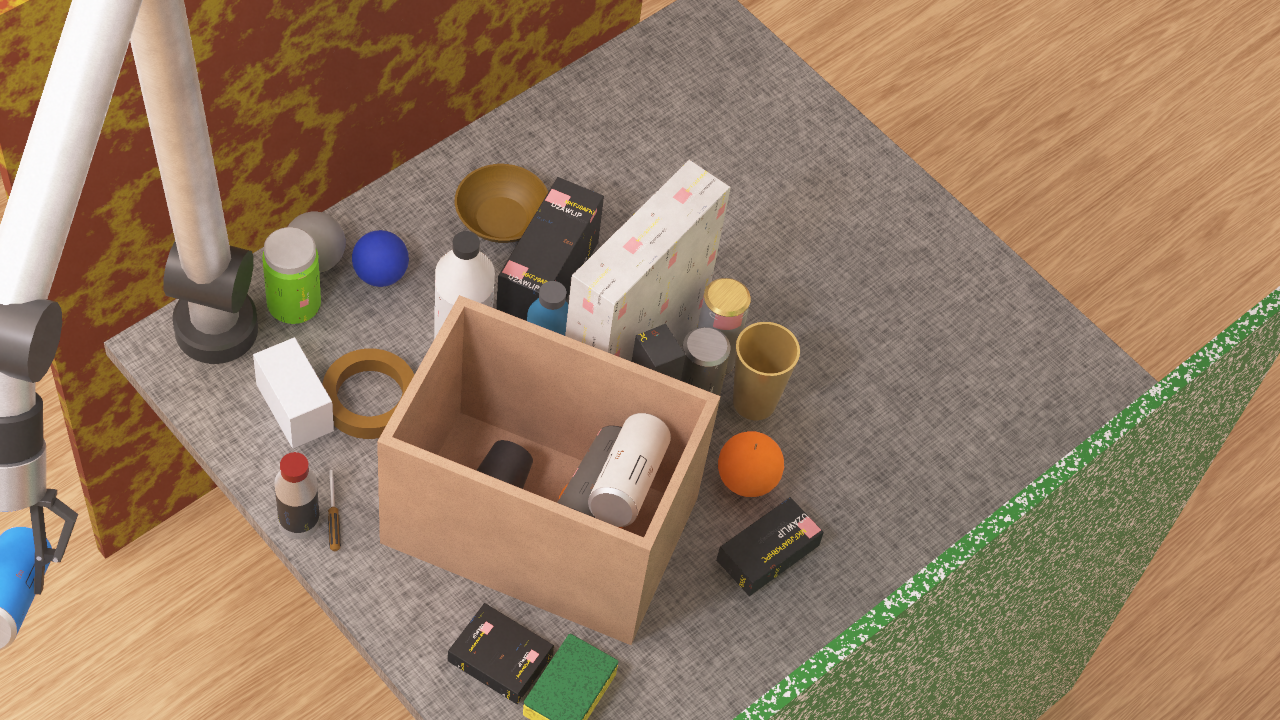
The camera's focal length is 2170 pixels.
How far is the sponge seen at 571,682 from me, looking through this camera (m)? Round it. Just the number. 2.3
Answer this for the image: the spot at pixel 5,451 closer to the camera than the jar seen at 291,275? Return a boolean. True
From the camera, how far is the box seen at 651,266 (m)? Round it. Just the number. 2.3
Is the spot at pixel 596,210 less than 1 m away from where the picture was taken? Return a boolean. False
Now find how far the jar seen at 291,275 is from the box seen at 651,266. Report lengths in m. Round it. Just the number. 0.4
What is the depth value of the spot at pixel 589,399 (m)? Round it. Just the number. 2.4
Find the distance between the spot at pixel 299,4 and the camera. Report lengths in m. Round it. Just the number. 2.5
